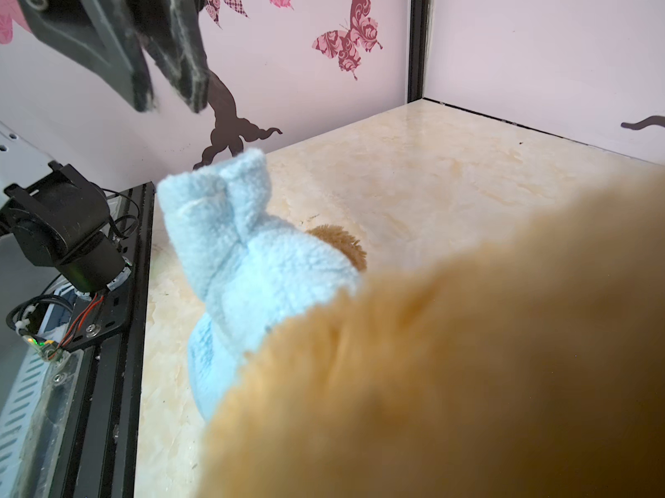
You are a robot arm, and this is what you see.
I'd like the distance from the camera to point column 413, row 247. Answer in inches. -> Approximately 14.3 inches
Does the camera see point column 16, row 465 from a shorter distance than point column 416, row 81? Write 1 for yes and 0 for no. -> 1
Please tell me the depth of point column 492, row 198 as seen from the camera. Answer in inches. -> Approximately 16.2 inches
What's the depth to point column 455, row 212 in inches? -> Approximately 15.7 inches
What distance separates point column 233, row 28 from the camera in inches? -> Approximately 21.3 inches
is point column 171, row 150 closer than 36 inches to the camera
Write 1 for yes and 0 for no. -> 1
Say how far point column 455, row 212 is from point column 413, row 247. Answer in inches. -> Approximately 3.6 inches
